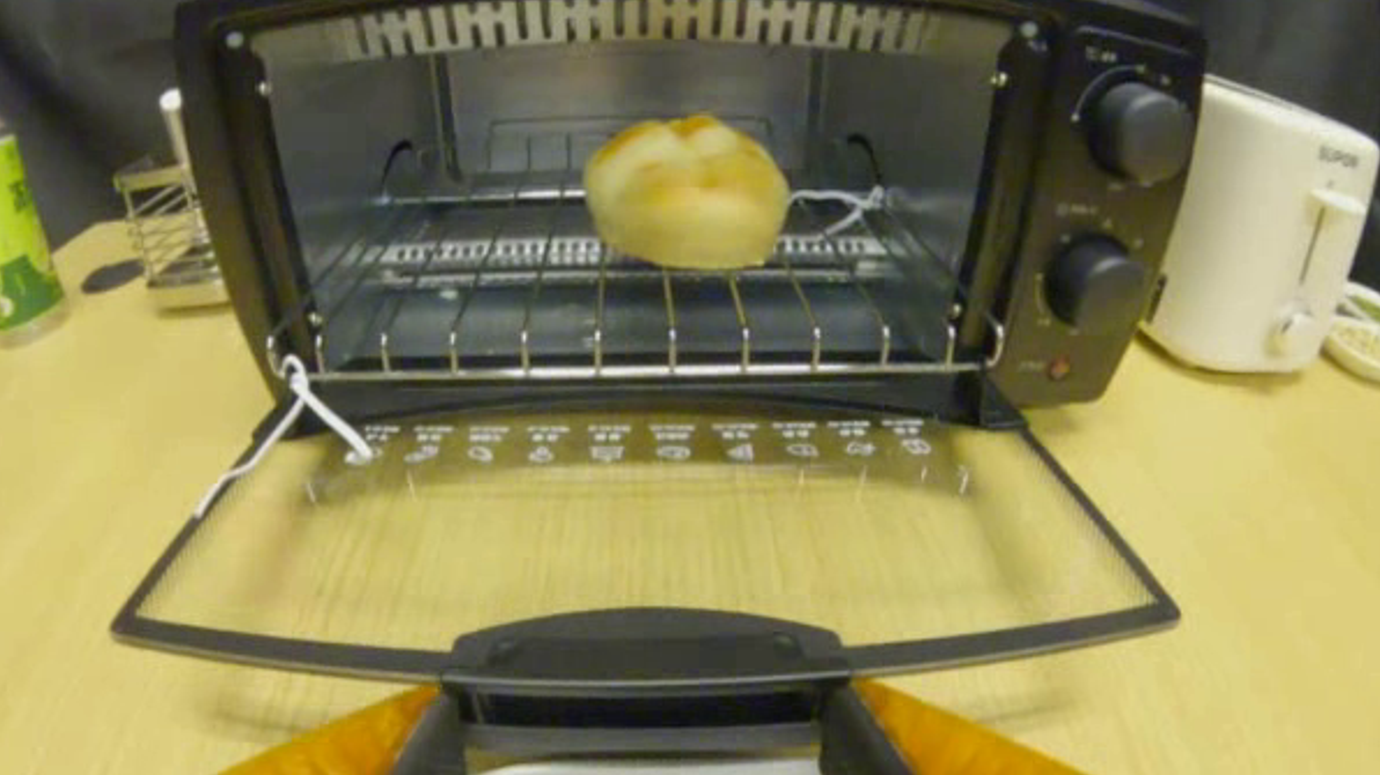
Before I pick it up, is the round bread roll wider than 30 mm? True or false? true
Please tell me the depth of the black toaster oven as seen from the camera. 204 mm
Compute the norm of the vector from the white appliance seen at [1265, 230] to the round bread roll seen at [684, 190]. 279 mm
